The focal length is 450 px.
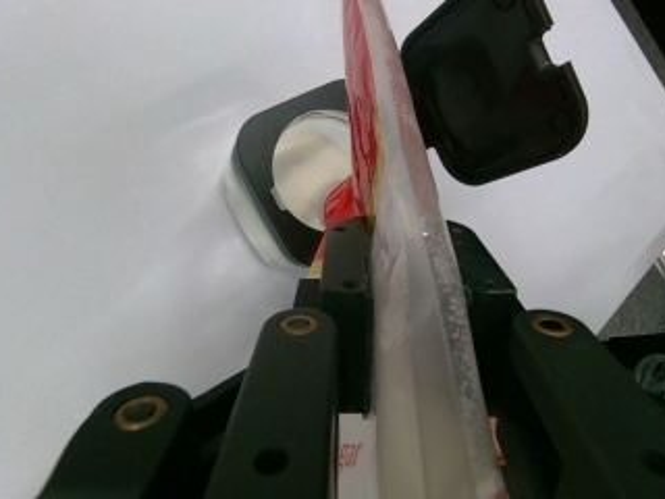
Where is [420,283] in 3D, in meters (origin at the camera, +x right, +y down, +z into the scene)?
(0.015, 0.006, 0.074)

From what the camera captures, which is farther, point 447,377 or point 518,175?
point 518,175

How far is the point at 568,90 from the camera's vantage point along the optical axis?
0.494ft

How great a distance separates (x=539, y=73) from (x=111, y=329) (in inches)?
9.34

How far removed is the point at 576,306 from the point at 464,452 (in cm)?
33.5

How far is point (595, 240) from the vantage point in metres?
0.35

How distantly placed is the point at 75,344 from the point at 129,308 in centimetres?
3.1

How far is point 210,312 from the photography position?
263 mm

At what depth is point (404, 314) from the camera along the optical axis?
0.07 m

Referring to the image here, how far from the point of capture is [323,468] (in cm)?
5.0

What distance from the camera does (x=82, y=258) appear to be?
245 mm

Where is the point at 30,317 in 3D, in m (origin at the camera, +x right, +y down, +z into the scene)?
(-0.155, 0.035, 0.236)

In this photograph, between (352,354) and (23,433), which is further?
(23,433)

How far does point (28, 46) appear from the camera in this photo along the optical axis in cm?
24.2

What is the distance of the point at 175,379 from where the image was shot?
255mm

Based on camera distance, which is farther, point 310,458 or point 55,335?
point 55,335

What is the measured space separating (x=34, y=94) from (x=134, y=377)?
0.521 feet
